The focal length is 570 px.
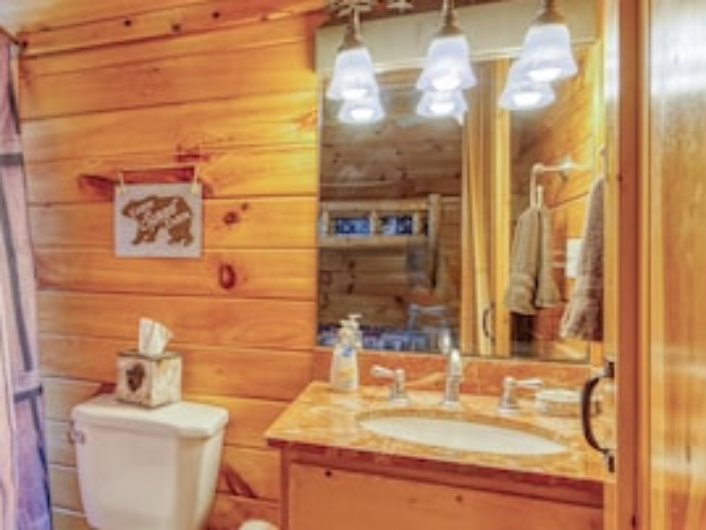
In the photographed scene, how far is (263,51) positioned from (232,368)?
2.96 feet

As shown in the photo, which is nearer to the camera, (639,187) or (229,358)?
(639,187)

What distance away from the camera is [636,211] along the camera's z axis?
766 millimetres

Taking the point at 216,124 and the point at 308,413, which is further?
the point at 216,124

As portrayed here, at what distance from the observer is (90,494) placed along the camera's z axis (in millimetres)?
1380

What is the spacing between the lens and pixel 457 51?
1.53 m

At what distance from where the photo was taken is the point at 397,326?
161 cm

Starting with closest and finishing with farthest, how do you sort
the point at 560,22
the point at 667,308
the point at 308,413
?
the point at 667,308 → the point at 308,413 → the point at 560,22

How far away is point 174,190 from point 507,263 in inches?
35.5

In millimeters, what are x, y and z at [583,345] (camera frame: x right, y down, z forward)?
(480, 192, 1568)

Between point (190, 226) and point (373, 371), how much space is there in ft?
2.13

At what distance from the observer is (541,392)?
1459mm

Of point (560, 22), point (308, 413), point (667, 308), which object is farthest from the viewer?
point (560, 22)

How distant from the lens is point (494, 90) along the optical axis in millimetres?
1637

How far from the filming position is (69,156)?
1656 millimetres

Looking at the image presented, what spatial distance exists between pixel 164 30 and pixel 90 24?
240mm

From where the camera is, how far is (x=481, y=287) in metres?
1.61

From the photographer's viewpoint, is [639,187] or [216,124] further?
[216,124]

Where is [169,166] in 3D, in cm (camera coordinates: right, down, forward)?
(-56, -30, 163)

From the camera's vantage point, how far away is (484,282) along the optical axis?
5.28 ft

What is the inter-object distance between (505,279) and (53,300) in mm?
1314

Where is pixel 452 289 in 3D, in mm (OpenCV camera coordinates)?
(208, 67, 1611)

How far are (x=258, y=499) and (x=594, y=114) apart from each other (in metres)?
1.27
